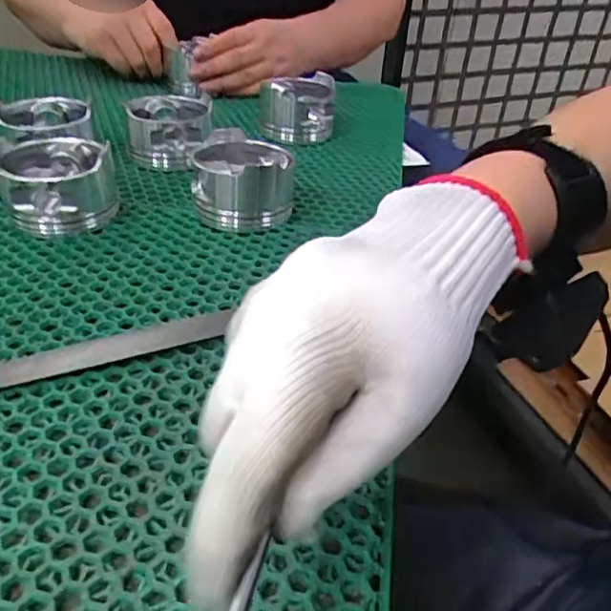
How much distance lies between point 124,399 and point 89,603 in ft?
0.337

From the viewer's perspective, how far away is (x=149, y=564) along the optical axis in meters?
0.228

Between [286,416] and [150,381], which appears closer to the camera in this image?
[286,416]

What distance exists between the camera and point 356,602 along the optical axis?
0.729ft

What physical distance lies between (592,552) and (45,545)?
1.106 feet

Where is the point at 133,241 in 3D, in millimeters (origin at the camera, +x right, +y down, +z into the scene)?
(-122, -46, 408)

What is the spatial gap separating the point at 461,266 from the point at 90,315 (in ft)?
0.764

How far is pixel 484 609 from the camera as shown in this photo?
0.397 metres

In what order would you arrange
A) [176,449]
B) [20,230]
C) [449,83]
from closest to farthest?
[176,449] → [20,230] → [449,83]

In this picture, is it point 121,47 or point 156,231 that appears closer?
point 156,231

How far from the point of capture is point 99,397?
29.5cm

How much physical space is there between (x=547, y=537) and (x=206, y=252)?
325 mm

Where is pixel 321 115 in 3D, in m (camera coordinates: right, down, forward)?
(0.016, -0.188, 0.570)

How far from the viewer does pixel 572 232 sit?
256 mm

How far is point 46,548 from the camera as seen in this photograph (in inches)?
9.06

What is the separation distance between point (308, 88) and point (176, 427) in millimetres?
432

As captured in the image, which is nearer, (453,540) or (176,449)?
(176,449)

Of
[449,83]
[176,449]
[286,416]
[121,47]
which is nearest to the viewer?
[286,416]

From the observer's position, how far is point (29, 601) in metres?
0.213

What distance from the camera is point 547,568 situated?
397mm

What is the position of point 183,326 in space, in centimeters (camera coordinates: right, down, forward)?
(-7.2, 1.3, 33.9)

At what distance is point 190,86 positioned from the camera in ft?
2.173

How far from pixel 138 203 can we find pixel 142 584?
0.305 m
